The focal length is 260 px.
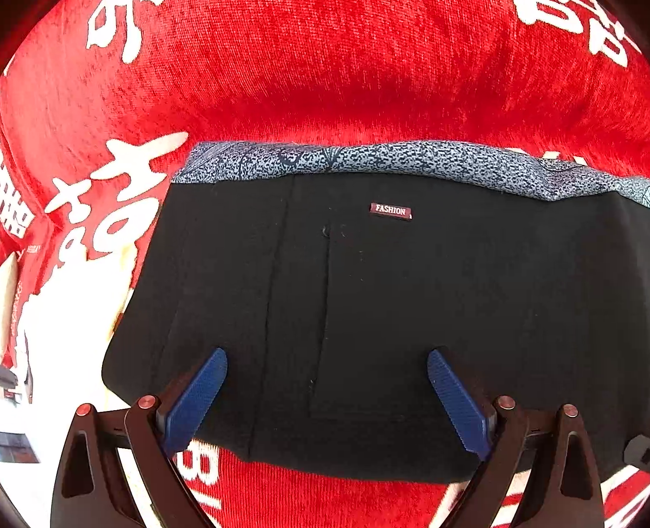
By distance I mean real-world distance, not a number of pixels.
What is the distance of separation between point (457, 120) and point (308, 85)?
108 mm

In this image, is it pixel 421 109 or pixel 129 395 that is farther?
pixel 421 109

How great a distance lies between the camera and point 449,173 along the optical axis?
133 millimetres

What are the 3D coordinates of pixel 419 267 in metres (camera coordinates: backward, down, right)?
(-0.119, 0.002, 0.046)

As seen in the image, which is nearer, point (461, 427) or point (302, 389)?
point (461, 427)

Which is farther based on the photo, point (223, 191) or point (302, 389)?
point (223, 191)

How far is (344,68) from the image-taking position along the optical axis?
127 mm

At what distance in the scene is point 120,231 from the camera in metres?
0.18

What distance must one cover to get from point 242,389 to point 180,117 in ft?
0.67

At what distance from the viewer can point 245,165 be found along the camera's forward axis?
0.15 metres

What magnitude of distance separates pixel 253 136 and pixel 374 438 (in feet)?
0.71

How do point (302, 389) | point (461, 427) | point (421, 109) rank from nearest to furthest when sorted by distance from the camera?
point (461, 427)
point (302, 389)
point (421, 109)

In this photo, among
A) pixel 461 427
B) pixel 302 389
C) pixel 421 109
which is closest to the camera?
pixel 461 427

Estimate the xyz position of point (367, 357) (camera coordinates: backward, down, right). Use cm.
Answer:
(-10.7, 4.1, 1.9)

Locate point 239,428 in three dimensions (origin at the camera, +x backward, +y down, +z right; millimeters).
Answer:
(-97, 76, -40)

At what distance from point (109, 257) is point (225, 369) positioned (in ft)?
0.56

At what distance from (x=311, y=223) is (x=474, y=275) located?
0.09 metres

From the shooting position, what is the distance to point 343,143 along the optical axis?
181 millimetres

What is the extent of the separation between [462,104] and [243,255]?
6.87 inches

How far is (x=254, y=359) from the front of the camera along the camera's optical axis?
0.361 ft

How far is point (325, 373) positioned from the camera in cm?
10.5

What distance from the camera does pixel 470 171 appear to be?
0.13m

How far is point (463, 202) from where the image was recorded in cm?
13.1
